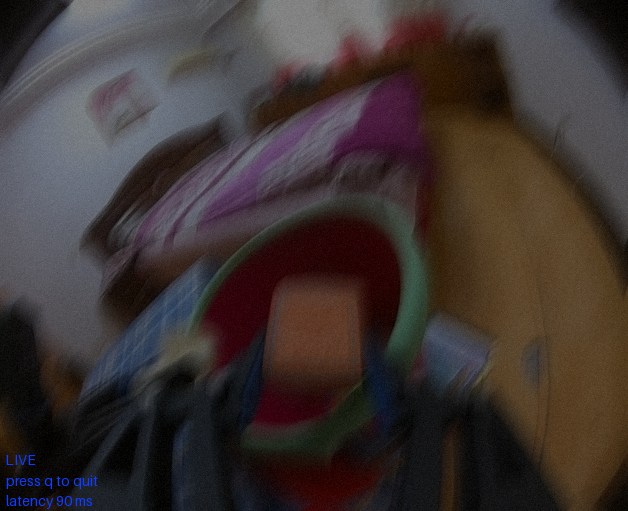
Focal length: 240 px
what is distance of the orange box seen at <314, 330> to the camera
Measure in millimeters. 106 mm
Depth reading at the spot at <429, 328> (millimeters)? 379 mm
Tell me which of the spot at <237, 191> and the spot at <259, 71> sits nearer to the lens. The spot at <237, 191>
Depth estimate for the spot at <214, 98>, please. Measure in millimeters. 2374 mm
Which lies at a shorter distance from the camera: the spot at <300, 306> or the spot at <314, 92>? The spot at <300, 306>
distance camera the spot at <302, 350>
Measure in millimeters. 100 mm
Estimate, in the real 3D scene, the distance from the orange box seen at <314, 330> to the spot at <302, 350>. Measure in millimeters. 11 mm
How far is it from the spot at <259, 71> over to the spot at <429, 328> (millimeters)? 3769 mm
